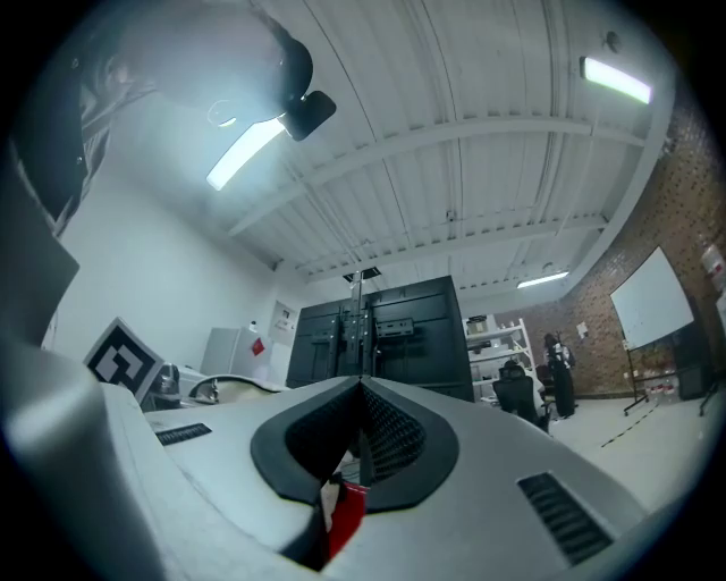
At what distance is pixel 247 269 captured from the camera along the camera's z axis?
2.67 meters

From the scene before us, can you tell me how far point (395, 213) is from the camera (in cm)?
237.8

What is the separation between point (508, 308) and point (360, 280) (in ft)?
15.25

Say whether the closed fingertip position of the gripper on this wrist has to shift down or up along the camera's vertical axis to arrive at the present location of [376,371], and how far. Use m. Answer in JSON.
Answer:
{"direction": "down", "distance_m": 0.436}

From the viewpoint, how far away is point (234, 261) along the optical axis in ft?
8.01

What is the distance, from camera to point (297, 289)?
350.4 cm

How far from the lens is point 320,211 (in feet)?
7.30

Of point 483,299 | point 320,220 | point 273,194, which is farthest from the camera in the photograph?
point 483,299

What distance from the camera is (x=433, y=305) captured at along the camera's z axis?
1.05 m

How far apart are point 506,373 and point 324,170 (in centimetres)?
348.9

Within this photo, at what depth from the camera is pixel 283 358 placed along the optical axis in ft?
9.06

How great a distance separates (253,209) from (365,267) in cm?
215.7

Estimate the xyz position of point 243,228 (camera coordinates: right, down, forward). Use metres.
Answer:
(-1.882, -0.965, 2.312)

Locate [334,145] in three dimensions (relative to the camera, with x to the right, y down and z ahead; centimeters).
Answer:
(-31.9, -161.8, 158.4)

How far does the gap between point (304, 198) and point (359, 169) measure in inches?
33.65

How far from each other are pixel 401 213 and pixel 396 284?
198.1 centimetres

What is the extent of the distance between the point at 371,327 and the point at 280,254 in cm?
292.4

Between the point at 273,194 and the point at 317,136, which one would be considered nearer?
the point at 317,136

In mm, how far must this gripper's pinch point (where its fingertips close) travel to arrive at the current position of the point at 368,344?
894

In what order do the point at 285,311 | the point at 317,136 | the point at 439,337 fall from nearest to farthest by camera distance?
the point at 439,337
the point at 317,136
the point at 285,311

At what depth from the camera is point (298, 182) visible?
69.32 inches

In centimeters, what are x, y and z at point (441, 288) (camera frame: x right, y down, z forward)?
(53.6, -0.6, 109.8)

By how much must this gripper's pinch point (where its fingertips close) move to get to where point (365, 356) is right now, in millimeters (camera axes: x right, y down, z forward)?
(26, 326, 821)

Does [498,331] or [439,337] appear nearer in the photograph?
[439,337]

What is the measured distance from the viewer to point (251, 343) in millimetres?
1832

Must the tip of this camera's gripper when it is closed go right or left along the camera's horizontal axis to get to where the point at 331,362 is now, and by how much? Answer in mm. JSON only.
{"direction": "left", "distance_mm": 184}

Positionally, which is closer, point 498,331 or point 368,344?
point 368,344
